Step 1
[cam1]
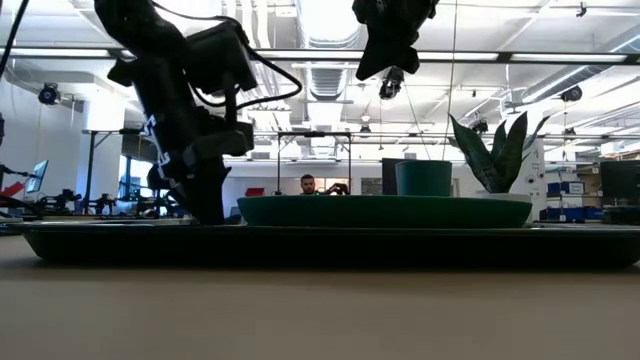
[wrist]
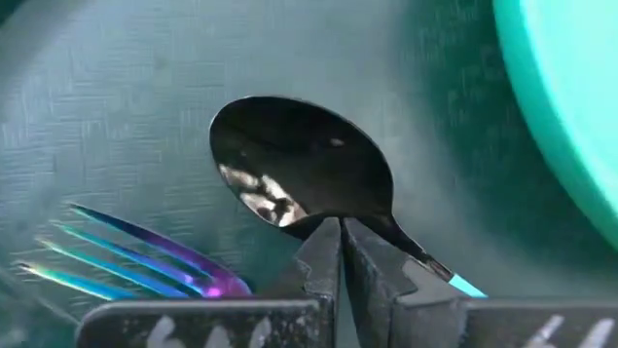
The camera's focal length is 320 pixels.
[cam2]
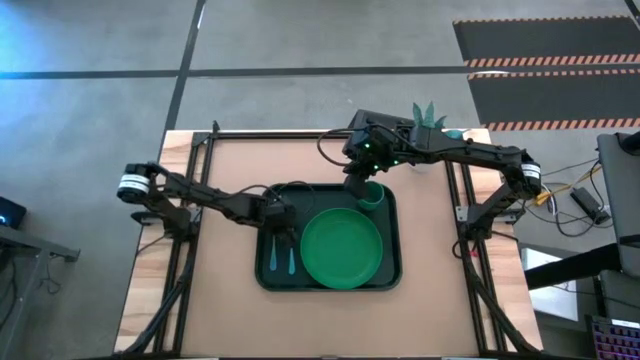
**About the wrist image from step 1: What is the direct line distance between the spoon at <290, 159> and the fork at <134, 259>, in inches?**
2.5 in

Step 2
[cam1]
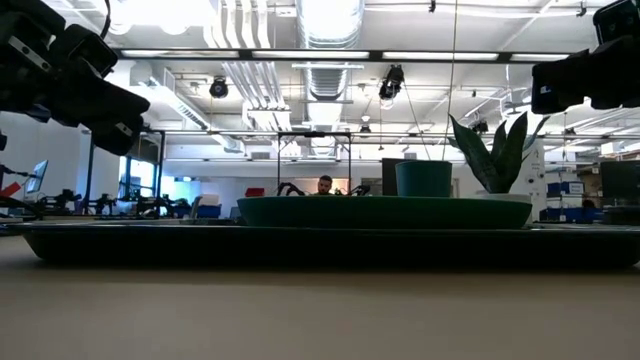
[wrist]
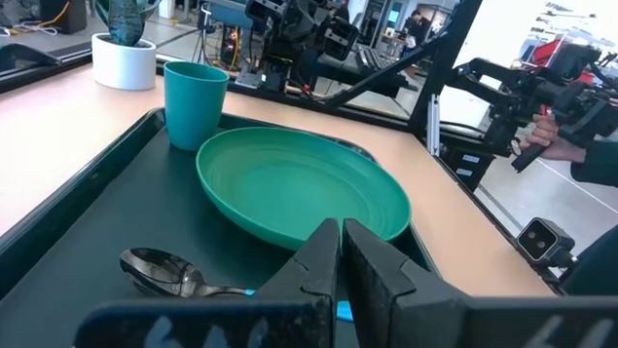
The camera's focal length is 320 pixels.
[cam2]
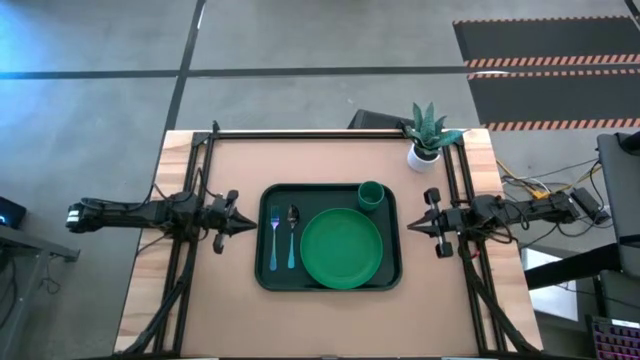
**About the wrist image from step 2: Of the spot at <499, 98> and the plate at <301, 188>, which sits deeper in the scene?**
The spot at <499, 98>

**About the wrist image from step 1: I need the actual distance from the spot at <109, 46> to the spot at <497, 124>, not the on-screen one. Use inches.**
5.7 in

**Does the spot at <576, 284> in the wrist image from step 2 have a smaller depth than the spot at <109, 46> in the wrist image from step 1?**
No

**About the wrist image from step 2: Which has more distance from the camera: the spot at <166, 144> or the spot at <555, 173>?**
The spot at <555, 173>

